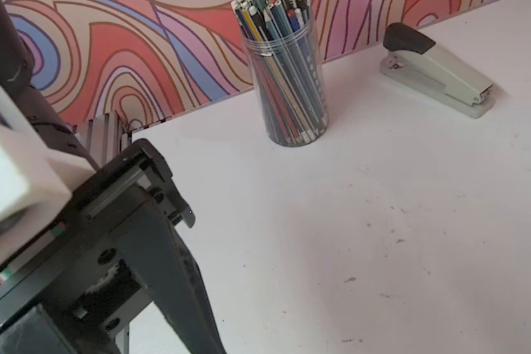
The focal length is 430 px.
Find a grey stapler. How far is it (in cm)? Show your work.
Position in the image: (425, 69)
Edge pixels: (383, 43), (493, 100)
Apparent size = √((493 − 383)² + (100 − 43)²) = 124 px
Physical size ≈ 14.5 cm
Depth = focal length × physical size / apparent size = 430 × 14.5 / 124 = 50.3 cm
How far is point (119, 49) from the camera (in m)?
0.67
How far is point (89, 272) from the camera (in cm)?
16.9
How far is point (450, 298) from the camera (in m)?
0.38
